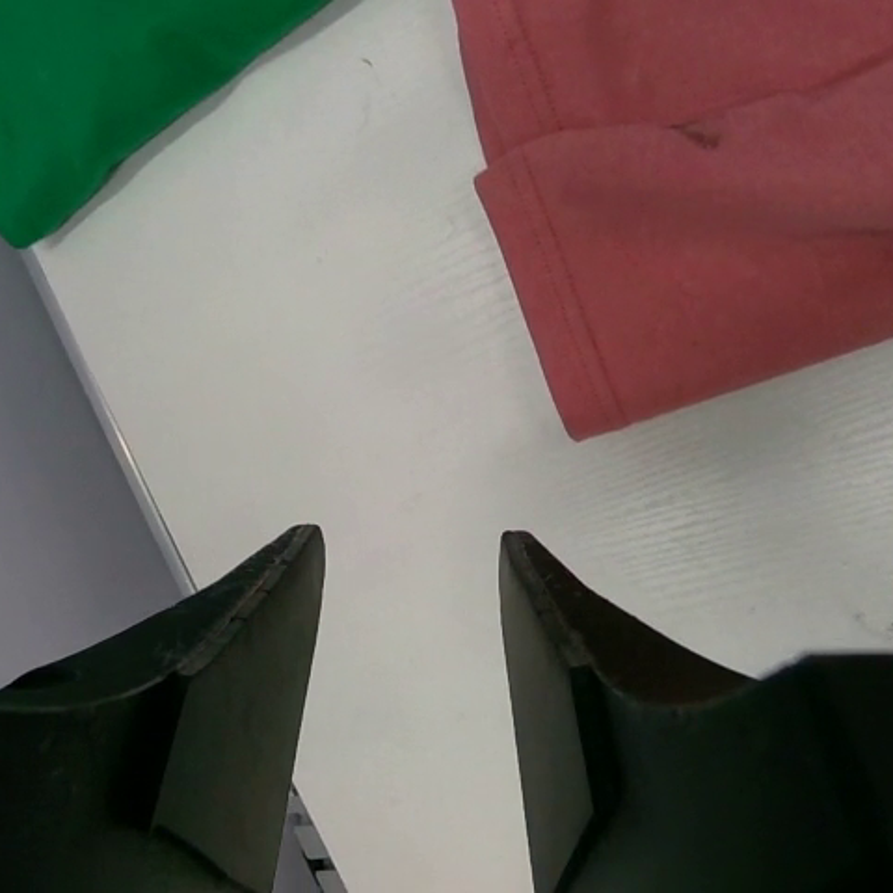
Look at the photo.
**Question:** How much left-right adjustment before the fingers are lined up with the pink cloth seen at (735,194)? Use metres.
**Answer:** 0.094 to the right

**Question:** Is the pink cloth seen at (735,194) beyond where the jaws end up after a 0.2 m advance along their pointing direction? (Y/N)
**Answer:** N

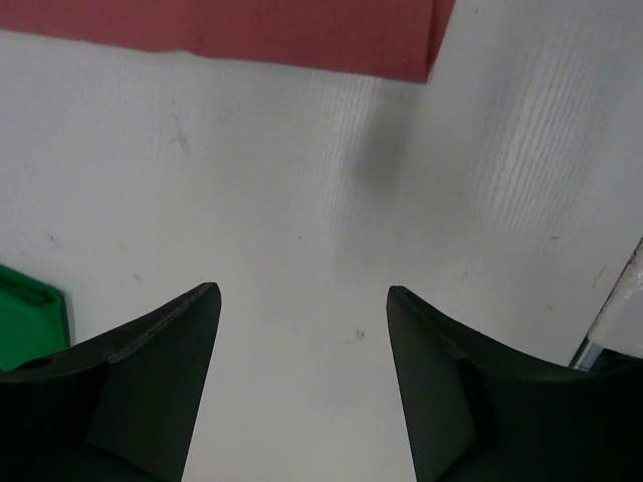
**Question:** How much left-right adjustment before the fingers are lined up with the pink cloth seen at (389,39)? Use metres.
**Answer:** 0.043 to the right

**Question:** Is the pink cloth seen at (389,39) beyond where the jaws end up after a 0.2 m advance along their pointing direction? (Y/N)
**Answer:** N

